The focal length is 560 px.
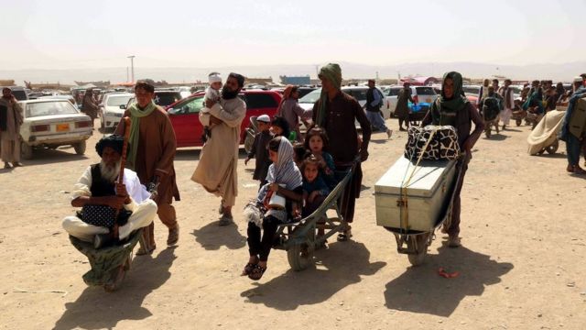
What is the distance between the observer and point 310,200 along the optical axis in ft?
17.7

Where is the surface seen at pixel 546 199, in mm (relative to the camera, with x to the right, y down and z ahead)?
(3689, 500, 8172)

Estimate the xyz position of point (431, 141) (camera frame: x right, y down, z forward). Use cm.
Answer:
(134, -22, 540)

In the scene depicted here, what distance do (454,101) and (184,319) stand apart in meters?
3.43

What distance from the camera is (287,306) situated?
15.1ft

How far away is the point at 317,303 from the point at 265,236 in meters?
0.77

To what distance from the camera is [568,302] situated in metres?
4.44

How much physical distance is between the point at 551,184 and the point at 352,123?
4.88 meters

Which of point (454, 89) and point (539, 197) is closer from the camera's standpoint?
point (454, 89)

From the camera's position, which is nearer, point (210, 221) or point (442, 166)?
point (442, 166)

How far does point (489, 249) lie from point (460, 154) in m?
1.12

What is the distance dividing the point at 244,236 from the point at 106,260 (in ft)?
7.14

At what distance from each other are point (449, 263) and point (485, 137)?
11.9 meters

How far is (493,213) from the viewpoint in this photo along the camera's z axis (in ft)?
24.4

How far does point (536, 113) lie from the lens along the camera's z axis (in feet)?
58.1

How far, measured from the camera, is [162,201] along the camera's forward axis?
6.21 metres

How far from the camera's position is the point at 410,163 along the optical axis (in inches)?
214

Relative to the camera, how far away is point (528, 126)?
20.1 metres

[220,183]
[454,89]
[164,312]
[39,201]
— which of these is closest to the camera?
[164,312]

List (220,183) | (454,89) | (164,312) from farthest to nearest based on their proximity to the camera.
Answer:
1. (220,183)
2. (454,89)
3. (164,312)

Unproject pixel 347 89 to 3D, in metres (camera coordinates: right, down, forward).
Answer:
(1.92, -2.66, 19.77)

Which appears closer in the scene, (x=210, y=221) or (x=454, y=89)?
(x=454, y=89)

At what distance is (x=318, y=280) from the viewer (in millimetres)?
5199
